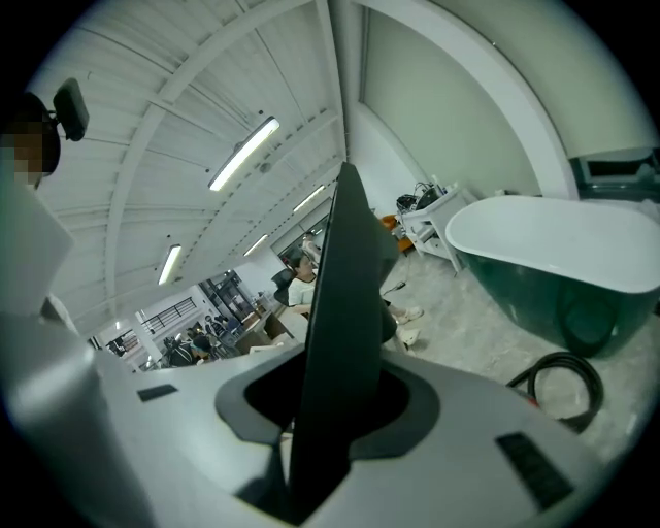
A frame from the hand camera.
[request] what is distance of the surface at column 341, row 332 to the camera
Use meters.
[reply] 0.07
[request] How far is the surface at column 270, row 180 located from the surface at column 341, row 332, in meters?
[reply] 3.61
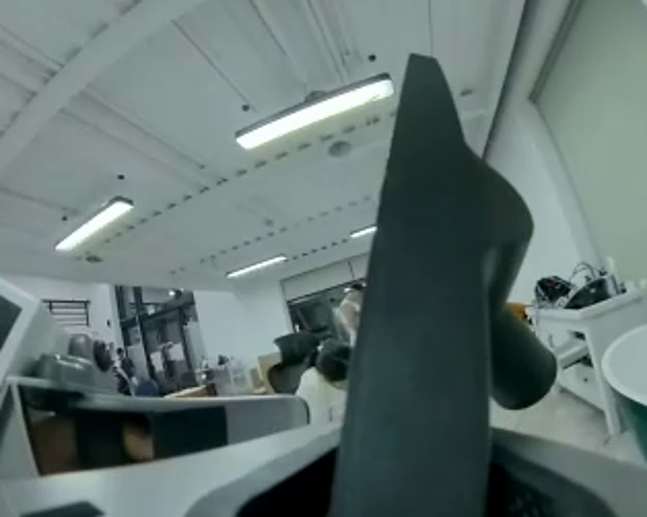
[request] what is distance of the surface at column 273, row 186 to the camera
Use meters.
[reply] 3.67
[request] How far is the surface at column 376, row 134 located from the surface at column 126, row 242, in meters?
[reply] 3.30
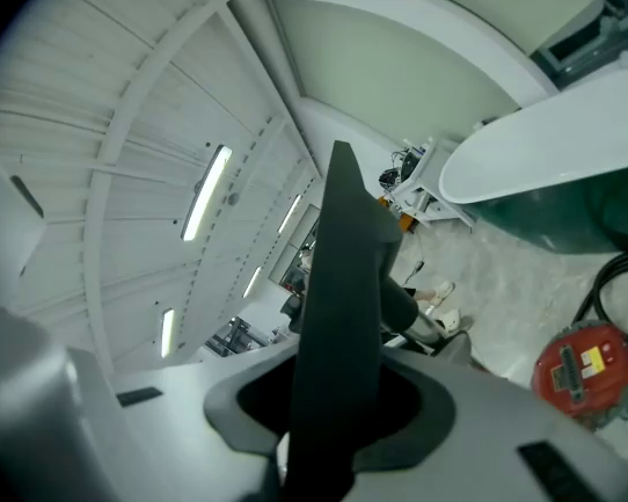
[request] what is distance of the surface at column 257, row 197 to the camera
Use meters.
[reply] 3.49
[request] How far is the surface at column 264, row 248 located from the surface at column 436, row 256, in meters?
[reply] 4.51
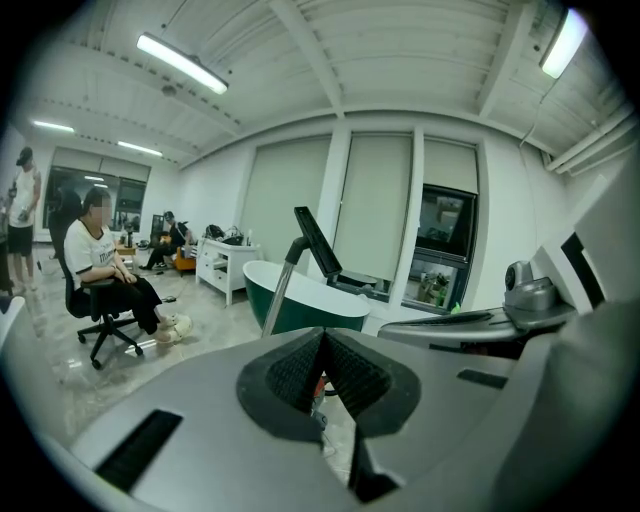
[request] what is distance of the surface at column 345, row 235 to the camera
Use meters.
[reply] 1.79
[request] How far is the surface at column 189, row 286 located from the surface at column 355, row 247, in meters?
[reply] 2.50
